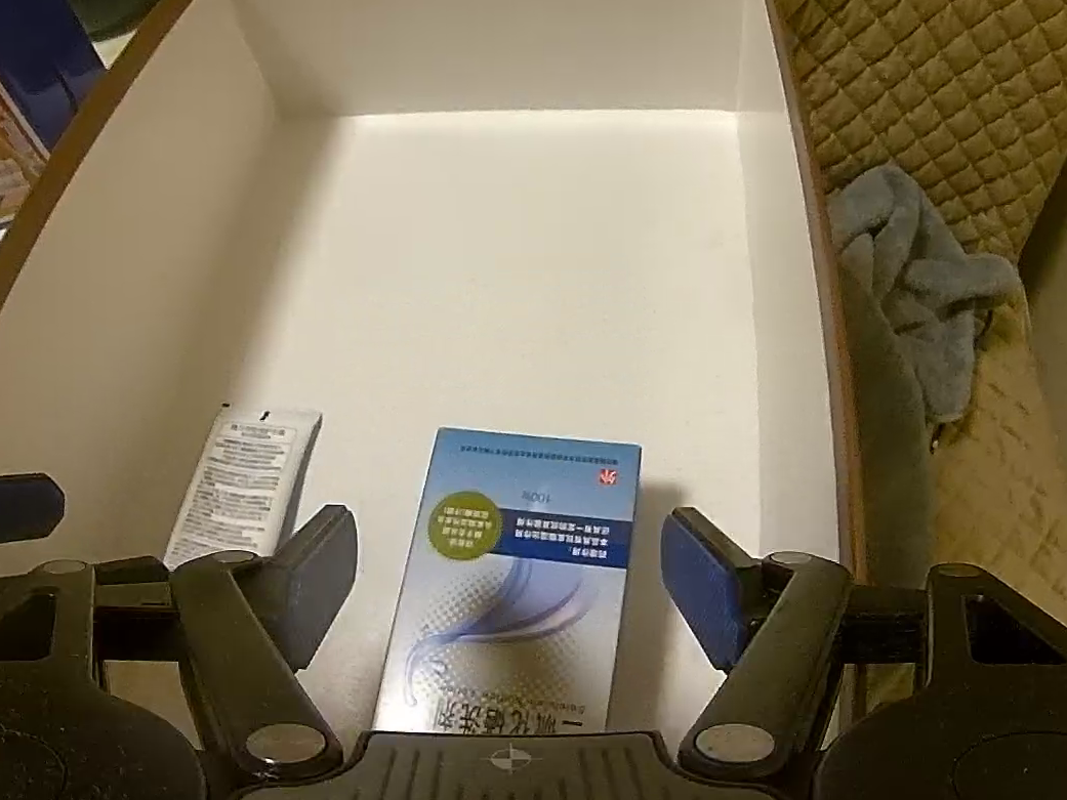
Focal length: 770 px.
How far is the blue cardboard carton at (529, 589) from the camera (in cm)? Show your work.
Real size ≈ 6.4 cm
Edges: (402, 573), (625, 602)
Size in the image = √((625 - 402)² + (602 - 573)²) = 225 px
Distance from the camera = focal length × real size / size in the image = 770 × 6.4 / 225 = 21.9 cm
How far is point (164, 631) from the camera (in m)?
0.083
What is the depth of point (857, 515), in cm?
13.4
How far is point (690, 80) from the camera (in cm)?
33.9
